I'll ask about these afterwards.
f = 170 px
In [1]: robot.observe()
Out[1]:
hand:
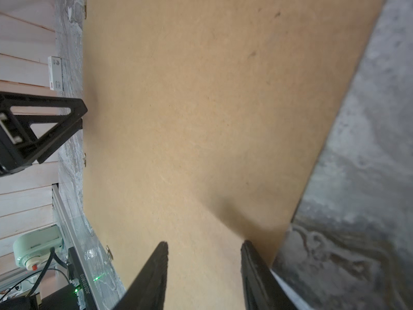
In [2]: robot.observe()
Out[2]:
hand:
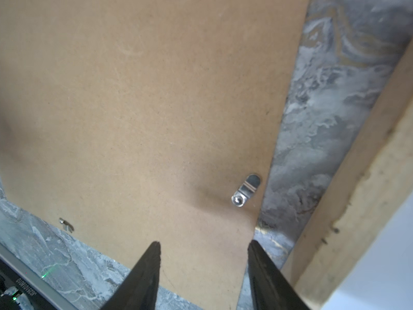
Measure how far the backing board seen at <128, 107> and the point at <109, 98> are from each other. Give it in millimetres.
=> Approximately 17 mm
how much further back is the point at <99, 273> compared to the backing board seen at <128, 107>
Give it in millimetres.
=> Approximately 75 mm
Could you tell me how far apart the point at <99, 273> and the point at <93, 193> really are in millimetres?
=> Approximately 98 mm
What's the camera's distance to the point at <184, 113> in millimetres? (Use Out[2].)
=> Approximately 104 mm
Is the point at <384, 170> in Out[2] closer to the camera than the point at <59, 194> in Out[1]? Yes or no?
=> Yes
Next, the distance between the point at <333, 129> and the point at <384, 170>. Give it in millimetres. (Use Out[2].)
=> Approximately 25 mm
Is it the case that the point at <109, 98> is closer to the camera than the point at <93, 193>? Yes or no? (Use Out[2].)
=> Yes
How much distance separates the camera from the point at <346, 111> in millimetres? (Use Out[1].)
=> Approximately 67 mm
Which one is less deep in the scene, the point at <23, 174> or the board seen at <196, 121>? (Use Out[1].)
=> The board seen at <196, 121>
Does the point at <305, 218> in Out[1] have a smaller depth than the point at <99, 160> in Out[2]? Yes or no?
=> Yes
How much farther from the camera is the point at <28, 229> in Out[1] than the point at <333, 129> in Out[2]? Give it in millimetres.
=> 453 mm
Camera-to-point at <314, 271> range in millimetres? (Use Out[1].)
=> Approximately 81 mm
